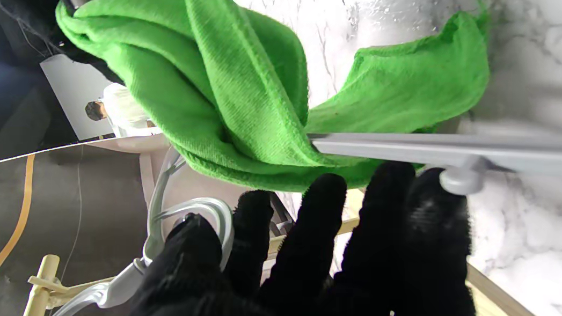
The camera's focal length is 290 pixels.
| camera-nearest of the surface at <307, 159> and the surface at <528, 107> | The surface at <307, 159>. |
| distance camera to the surface at <552, 107> | 0.167 metres. |
| the surface at <452, 92> camera range | 0.184 metres. |
